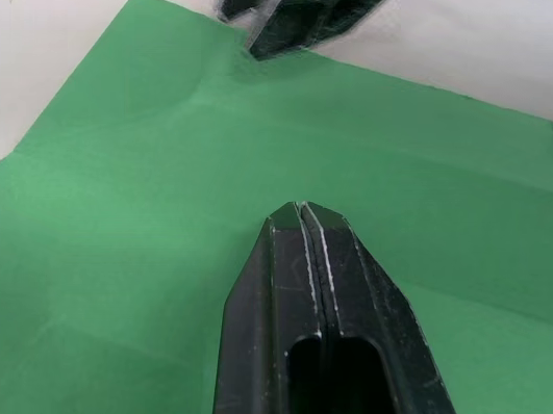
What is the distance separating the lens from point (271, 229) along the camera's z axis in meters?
0.079

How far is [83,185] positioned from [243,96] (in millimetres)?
51

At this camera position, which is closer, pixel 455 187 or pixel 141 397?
pixel 141 397

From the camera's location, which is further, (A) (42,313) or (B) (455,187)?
(B) (455,187)

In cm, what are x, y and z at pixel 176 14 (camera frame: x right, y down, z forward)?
(-3.4, -6.7, 13.8)

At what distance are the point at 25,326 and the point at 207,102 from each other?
0.071m

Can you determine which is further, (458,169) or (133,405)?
(458,169)

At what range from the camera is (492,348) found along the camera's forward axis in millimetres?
90

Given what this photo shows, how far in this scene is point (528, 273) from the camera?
10.1 centimetres

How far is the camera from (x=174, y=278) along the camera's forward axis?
0.296 feet

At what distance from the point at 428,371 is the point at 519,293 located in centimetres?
5.5

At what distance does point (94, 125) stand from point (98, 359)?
61mm

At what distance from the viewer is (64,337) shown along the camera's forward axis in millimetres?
81

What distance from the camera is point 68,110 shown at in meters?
0.110

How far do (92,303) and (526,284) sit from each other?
99 mm

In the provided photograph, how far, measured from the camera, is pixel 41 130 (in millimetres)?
106

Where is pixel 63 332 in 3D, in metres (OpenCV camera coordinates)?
(-0.043, 0.025, 0.082)

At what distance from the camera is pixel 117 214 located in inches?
3.78

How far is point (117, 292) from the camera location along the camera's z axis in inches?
3.42

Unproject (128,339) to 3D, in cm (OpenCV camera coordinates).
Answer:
(-3.0, 2.7, 8.2)

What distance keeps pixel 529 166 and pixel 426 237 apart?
0.046 m
